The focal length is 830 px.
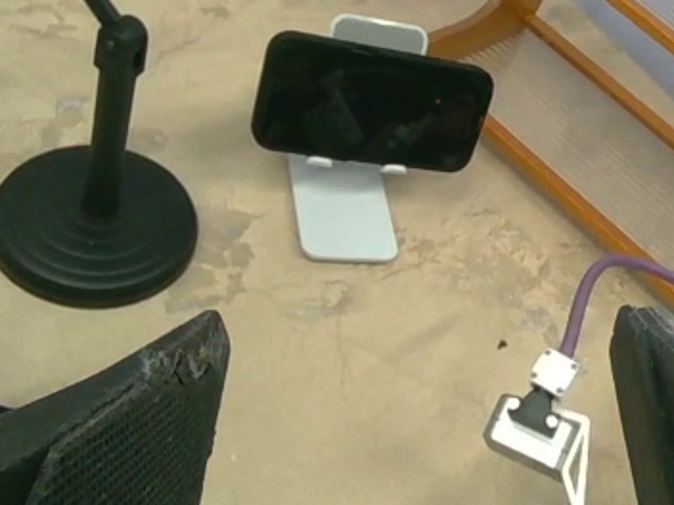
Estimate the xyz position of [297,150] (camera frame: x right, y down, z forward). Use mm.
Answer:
(-23, -64, 523)

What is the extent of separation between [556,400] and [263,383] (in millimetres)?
172

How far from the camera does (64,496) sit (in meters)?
0.096

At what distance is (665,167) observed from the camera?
70.8cm

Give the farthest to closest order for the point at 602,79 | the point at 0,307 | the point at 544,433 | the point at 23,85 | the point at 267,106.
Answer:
the point at 602,79, the point at 23,85, the point at 267,106, the point at 0,307, the point at 544,433

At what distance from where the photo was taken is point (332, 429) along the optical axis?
1.544ft

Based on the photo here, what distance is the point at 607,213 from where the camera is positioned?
64.7 centimetres

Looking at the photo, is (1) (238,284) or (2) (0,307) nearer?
(2) (0,307)

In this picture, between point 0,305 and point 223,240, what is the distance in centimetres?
12.7

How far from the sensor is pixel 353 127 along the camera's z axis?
0.523m

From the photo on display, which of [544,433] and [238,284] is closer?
[544,433]

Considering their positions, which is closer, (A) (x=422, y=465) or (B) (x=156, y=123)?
(A) (x=422, y=465)

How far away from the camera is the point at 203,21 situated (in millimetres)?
657

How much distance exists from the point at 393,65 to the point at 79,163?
0.196 meters

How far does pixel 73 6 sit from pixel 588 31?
0.493 metres

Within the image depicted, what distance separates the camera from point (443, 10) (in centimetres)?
76.9

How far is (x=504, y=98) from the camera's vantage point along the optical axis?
70.3 cm

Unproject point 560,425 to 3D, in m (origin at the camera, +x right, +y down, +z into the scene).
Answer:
(0.104, 0.081, 0.378)

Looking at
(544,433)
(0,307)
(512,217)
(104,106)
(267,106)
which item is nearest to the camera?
(544,433)

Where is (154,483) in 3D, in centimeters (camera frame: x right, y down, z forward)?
(-2.4, 3.1, 12.0)

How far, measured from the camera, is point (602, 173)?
0.678 meters

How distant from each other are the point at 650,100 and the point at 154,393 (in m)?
0.764

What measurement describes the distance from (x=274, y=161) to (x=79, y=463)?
1.617 ft
